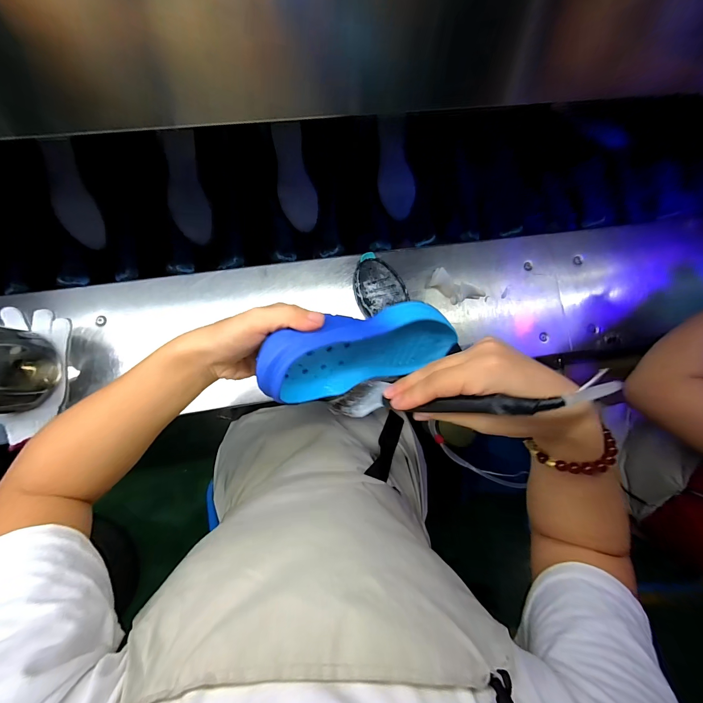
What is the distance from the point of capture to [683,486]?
0.504 meters

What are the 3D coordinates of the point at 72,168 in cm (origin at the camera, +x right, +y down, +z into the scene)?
(-46.1, -30.2, 52.2)

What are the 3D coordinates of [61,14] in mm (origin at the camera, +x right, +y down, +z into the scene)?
(-354, -411, 386)

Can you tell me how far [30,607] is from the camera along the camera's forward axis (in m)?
0.171

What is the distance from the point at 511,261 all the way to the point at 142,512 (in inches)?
52.80

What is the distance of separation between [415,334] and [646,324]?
62.7 centimetres

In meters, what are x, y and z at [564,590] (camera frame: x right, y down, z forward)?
(0.160, 0.180, 0.238)

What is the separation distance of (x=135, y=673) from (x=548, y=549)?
1.053 feet

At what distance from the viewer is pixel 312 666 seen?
0.160 meters

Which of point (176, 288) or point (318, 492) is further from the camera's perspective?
point (176, 288)

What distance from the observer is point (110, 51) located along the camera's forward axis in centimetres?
43.1

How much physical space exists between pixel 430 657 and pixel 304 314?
0.718 feet

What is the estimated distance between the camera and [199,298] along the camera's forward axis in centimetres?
53.6

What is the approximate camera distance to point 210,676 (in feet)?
0.505

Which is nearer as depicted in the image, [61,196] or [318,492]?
[318,492]

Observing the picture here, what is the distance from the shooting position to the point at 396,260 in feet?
1.940

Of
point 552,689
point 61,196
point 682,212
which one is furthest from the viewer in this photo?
point 682,212

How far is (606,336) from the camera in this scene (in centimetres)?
63.6

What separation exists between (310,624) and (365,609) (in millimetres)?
32

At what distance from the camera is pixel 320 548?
0.748ft

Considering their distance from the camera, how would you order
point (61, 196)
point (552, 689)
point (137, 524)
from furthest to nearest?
point (137, 524)
point (61, 196)
point (552, 689)

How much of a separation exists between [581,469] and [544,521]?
99 mm

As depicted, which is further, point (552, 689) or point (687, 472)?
point (687, 472)
